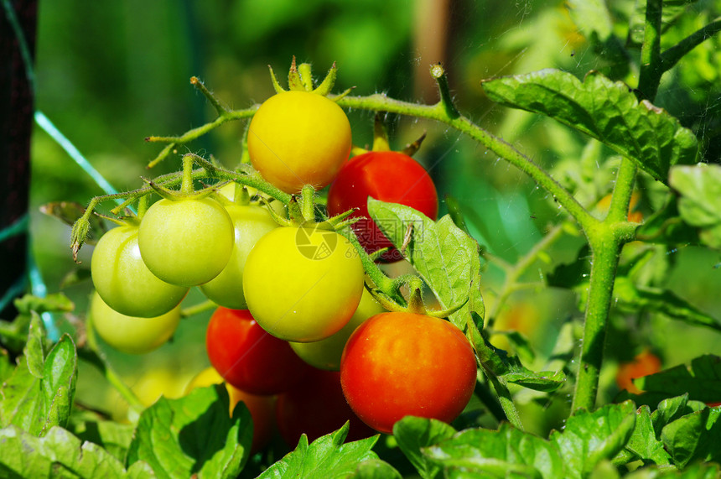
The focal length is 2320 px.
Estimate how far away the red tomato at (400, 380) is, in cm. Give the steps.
Endpoints: (340, 372), (476, 372)
Real size ≈ 2.9 cm
Apparent size = 476 − 340 = 136 px
Depth = focal length × real size ÷ apparent size = 2320 × 2.9 ÷ 136 = 49.5 cm
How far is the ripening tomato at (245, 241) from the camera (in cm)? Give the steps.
Endpoints: (255, 205), (224, 307)
Real size ≈ 2.4 cm
Apparent size = √((255 − 224)² + (307 − 205)²) = 107 px
Depth = focal length × real size ÷ apparent size = 2320 × 2.4 ÷ 107 = 52.0 cm
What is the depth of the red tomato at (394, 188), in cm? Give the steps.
Endpoints: (358, 155), (434, 220)
Real size ≈ 2.3 cm
Apparent size = √((434 − 358)² + (220 − 155)²) = 100 px
Depth = focal length × real size ÷ apparent size = 2320 × 2.3 ÷ 100 = 53.4 cm
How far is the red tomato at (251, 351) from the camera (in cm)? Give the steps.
Endpoints: (211, 316), (297, 384)
Real size ≈ 2.6 cm
Apparent size = √((297 − 211)² + (384 − 316)²) = 110 px
Depth = focal length × real size ÷ apparent size = 2320 × 2.6 ÷ 110 = 54.8 cm
